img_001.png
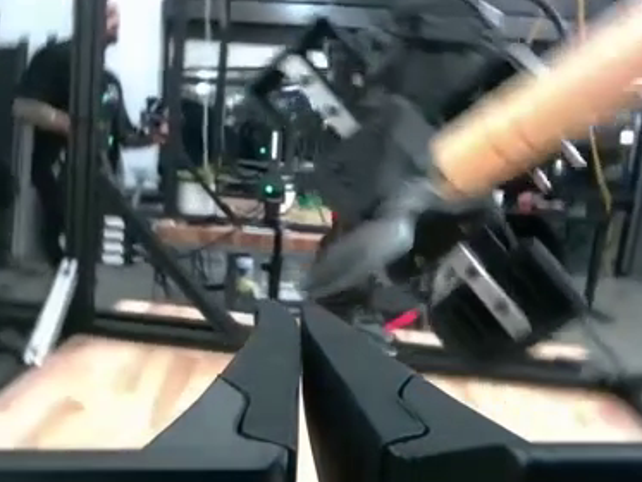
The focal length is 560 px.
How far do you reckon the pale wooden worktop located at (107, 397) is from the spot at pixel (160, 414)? Looks like 6.8cm.
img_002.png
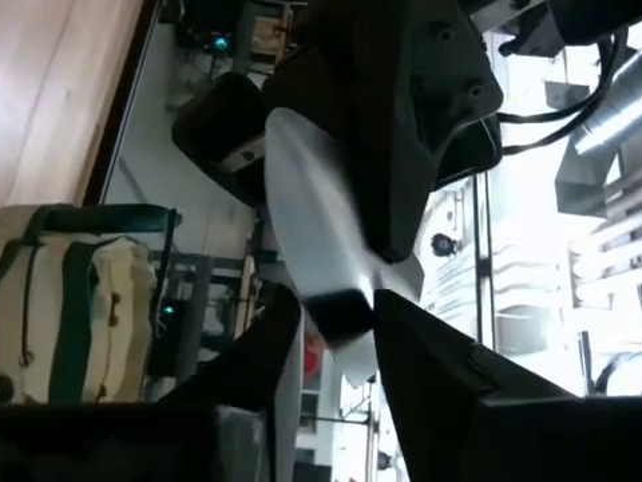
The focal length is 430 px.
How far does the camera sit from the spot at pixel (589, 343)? I'd say 251.8cm.
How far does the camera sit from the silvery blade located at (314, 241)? Approximately 11.0cm.
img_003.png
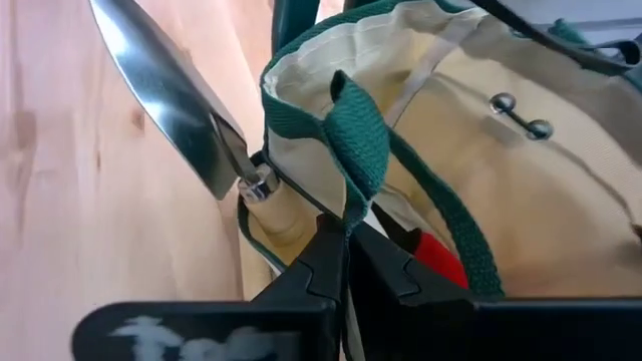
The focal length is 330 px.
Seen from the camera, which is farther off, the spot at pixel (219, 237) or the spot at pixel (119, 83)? The farther one is the spot at pixel (119, 83).
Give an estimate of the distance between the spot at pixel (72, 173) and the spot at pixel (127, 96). The distance is about 6.9cm.
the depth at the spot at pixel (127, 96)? Close to 24.0cm.
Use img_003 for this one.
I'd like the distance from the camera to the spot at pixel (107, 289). I'd say 17.9cm.
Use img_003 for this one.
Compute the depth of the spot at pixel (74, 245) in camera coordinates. It's 18.5cm away.
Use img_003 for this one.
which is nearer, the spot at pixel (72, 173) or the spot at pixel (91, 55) The spot at pixel (72, 173), it seems.
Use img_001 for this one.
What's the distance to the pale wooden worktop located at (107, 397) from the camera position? The pale wooden worktop located at (107, 397) sits about 59.2cm away.
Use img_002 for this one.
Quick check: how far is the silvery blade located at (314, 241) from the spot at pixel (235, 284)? It's about 342.3cm.
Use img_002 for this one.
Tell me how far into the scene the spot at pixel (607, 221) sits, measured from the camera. Approximately 278.1cm.
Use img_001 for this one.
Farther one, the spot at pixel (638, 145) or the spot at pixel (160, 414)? The spot at pixel (638, 145) is more distant.
